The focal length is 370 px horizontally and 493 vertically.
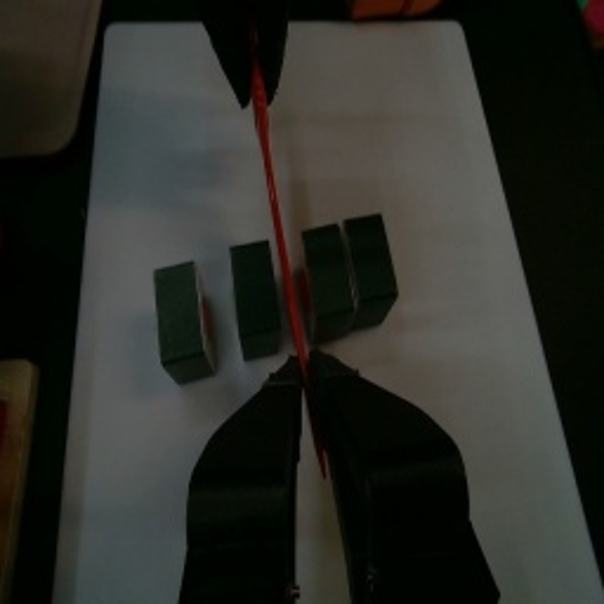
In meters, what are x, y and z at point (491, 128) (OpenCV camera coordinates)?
(0.113, -0.079, 0.217)

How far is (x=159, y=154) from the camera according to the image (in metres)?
0.201

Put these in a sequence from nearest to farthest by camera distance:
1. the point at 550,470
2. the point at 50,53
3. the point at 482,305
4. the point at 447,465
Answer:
the point at 447,465
the point at 550,470
the point at 482,305
the point at 50,53

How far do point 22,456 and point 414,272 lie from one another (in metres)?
0.190

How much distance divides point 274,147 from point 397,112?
7.6cm

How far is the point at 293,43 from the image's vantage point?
0.229 metres

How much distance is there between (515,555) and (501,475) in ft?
0.079

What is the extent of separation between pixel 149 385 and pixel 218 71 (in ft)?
0.476

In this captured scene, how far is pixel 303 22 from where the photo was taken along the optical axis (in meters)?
0.234

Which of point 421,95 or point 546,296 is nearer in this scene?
point 546,296

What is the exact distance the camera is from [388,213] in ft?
0.644

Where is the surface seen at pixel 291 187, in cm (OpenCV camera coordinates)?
(-0.7, -4.7, 19.8)

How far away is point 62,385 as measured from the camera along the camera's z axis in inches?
6.46

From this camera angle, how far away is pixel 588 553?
0.153m

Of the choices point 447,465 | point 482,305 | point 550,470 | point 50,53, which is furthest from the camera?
point 50,53

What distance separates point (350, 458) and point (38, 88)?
23.5 cm

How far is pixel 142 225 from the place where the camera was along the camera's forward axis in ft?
0.616

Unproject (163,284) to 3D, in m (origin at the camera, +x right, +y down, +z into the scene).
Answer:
(-0.054, -0.006, 0.142)

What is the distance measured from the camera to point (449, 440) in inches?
2.99

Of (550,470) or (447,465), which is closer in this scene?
(447,465)

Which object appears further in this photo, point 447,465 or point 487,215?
point 487,215

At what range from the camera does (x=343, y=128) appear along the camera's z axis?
0.211 meters

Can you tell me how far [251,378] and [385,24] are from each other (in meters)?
0.194
